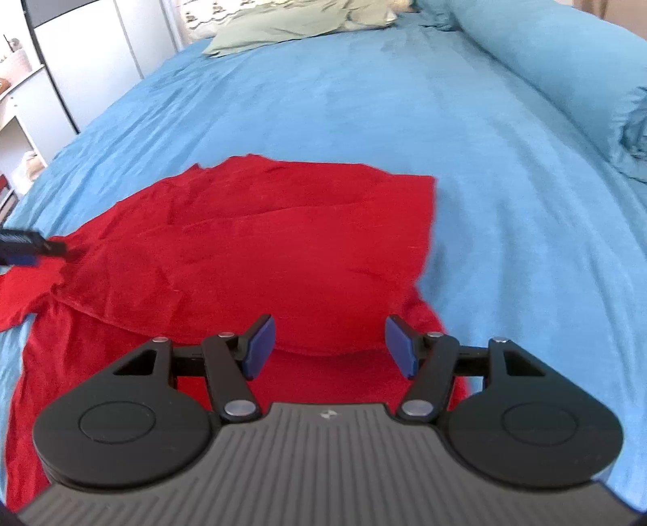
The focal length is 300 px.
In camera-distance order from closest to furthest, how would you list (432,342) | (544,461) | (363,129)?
(544,461) → (432,342) → (363,129)

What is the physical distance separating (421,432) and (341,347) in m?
0.12

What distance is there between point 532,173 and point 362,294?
262 millimetres

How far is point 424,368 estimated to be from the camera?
0.08 meters

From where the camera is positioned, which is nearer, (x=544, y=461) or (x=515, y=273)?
(x=544, y=461)

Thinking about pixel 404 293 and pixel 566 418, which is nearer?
pixel 566 418

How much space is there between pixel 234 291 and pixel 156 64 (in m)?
1.53

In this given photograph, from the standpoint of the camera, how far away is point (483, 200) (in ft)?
0.88

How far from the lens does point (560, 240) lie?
0.731ft

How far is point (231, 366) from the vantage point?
0.08m

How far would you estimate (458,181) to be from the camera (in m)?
0.29

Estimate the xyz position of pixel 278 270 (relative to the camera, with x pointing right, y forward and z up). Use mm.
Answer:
(-35, 206, -7)

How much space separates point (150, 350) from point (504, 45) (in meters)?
0.69

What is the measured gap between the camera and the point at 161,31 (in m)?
1.04

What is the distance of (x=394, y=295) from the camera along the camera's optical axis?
0.18 metres

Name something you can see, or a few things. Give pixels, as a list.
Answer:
- rolled blue duvet (558, 69)

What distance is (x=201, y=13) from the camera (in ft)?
3.21

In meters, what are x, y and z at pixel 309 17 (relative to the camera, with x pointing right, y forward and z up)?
(-0.060, 0.683, 0.713)
